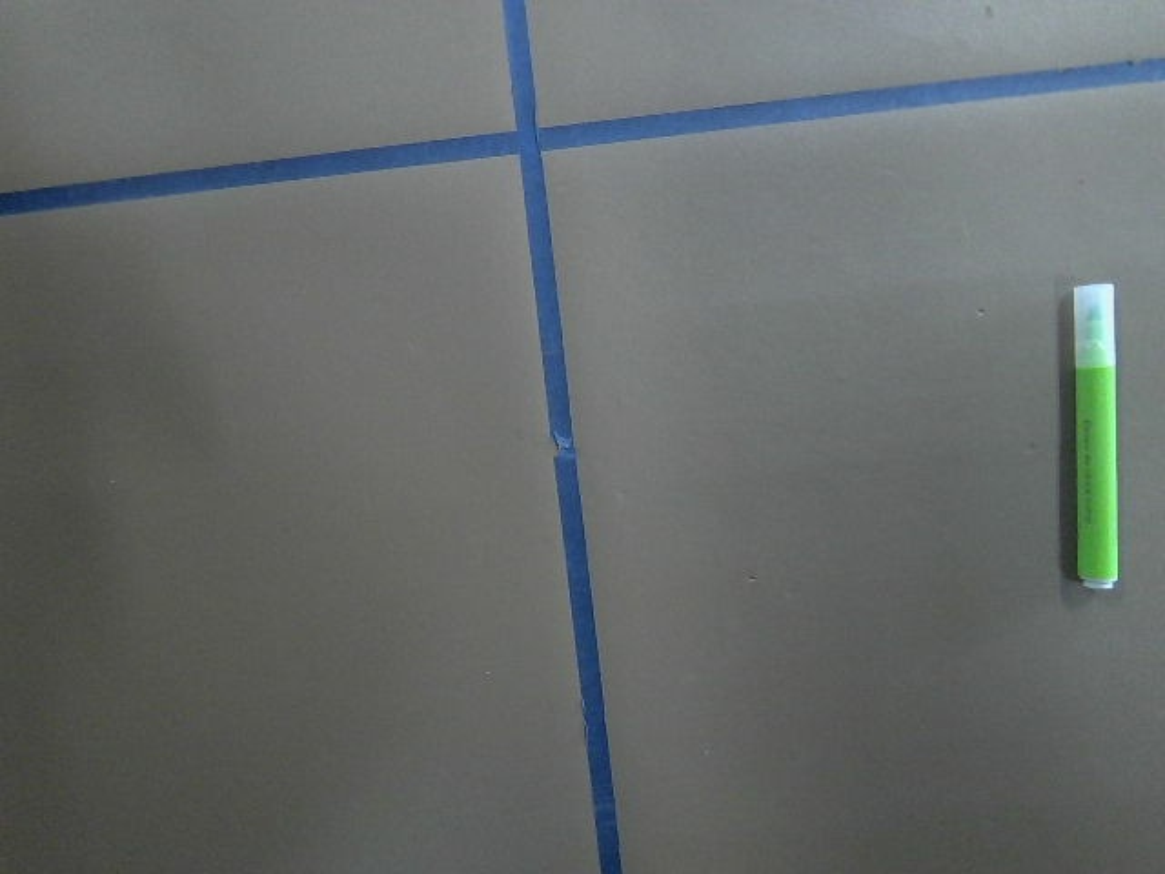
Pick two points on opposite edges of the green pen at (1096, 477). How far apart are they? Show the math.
Physical size ≈ 13.5 cm
Edges: (1094, 284), (1098, 587)
Size in pixels = √((1098 − 1094)² + (587 − 284)²) = 303 px
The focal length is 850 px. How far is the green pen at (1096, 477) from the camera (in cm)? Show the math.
Distance = focal length × physical size / size in pixels = 850 × 13.5 / 303 = 37.9 cm
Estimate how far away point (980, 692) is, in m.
0.385
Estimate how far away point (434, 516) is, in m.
0.382
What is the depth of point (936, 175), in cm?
37.3
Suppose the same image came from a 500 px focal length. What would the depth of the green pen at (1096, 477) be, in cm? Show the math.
Distance = focal length × physical size / size in pixels = 500 × 13.5 / 303 = 22.3 cm
